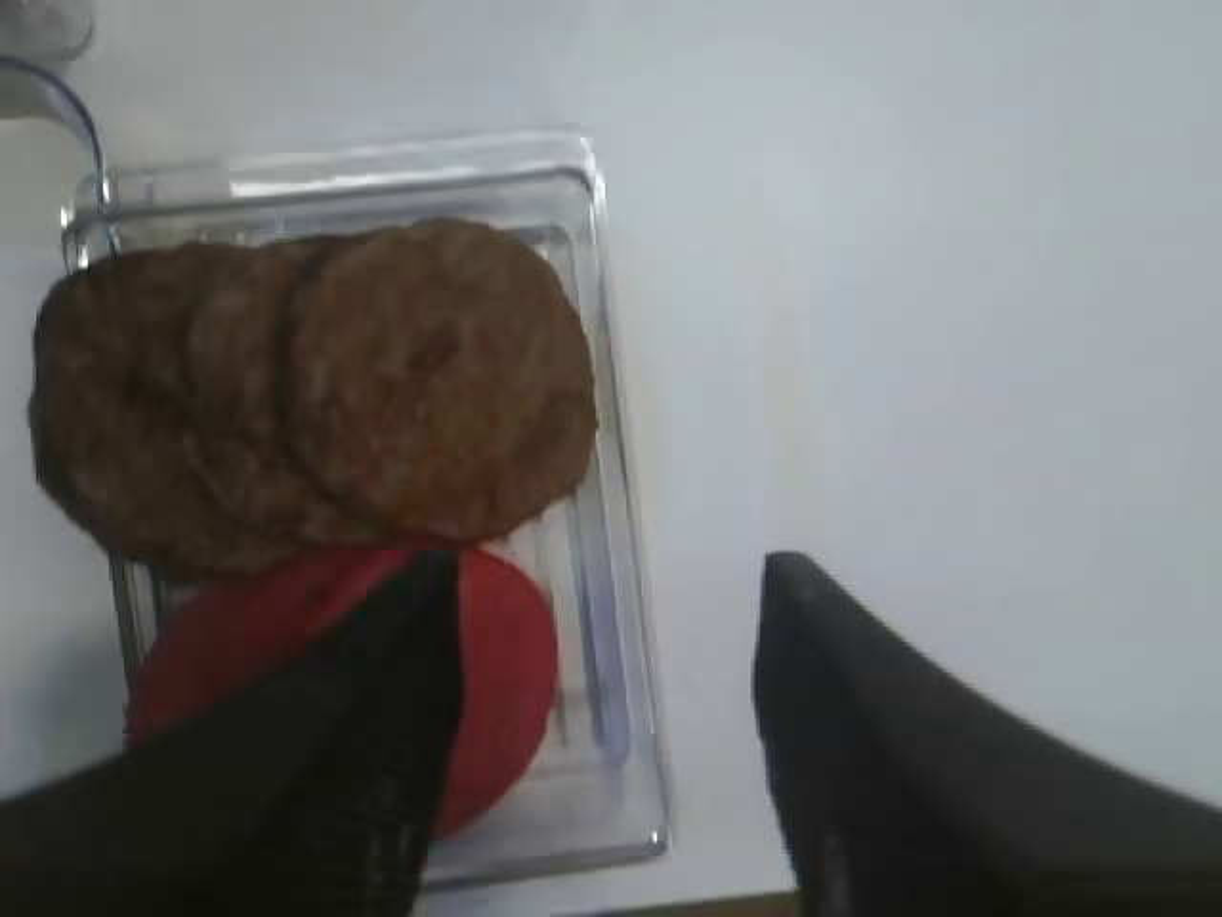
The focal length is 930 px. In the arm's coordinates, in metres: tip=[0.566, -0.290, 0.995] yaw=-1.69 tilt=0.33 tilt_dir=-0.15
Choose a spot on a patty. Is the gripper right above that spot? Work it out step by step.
Patty: at (440, 377)
Where the gripper would land: (604, 483)
Gap right in the picture: about -0.044 m
Gap up in the picture: about 0.032 m
Picture right, in the arm's axes = (cos(yaw), sin(yaw)) = (cos(-1.69), sin(-1.69)) = (-0.119, -0.993)
Picture up, in the arm's axes = (-sin(yaw), cos(yaw)) = (0.993, -0.119)
Move = gap right * picture right + gap up * picture up = -0.044 * (-0.119, -0.993) + 0.032 * (0.993, -0.119) = (0.037, 0.040) m
New position = tip + move = (0.566, -0.290) + (0.037, 0.040) = (0.603, -0.250) m
Length of the move = sqrt(0.037^2 + 0.040^2) = 0.054 m
Lined up (within 0.02 m)? 0.054 >= 0.02, so no
